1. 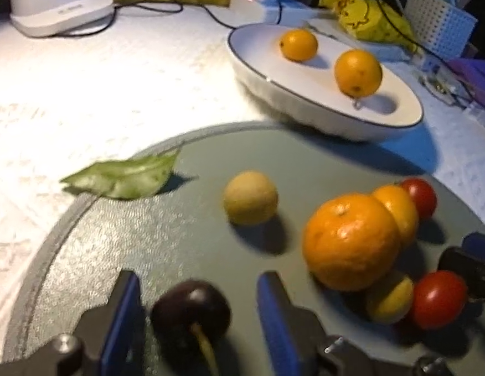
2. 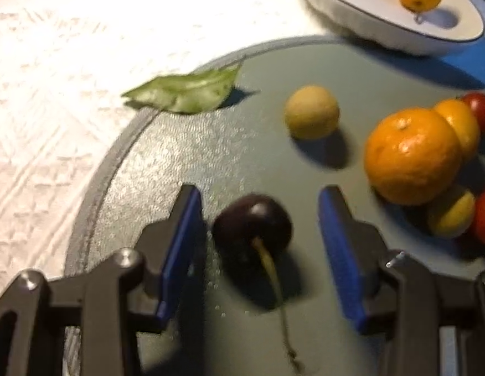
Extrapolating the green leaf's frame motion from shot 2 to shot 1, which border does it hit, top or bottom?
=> bottom
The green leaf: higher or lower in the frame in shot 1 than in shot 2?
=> lower
